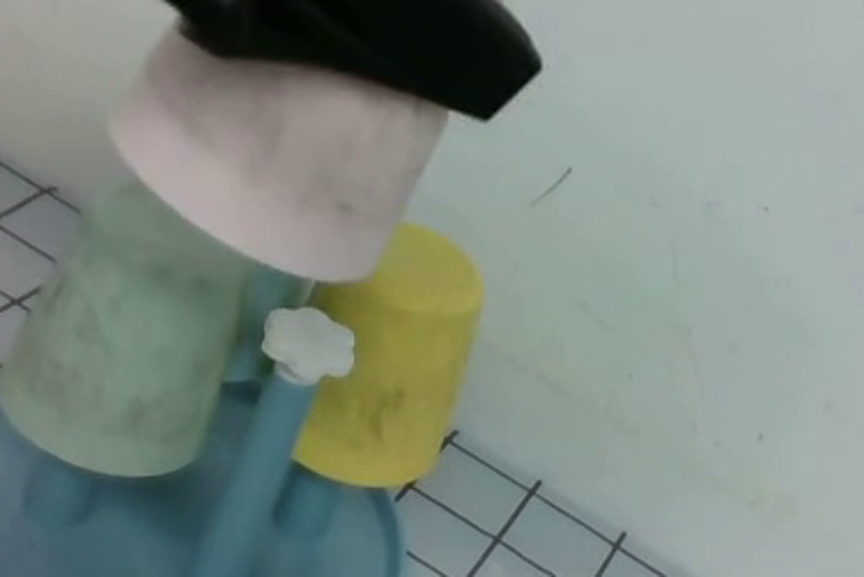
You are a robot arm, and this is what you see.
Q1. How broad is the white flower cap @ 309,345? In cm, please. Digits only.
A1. 2.6

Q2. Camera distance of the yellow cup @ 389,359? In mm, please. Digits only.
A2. 444

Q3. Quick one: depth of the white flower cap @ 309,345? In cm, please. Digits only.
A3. 39.4

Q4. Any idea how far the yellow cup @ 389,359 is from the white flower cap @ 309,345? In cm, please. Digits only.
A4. 5.3

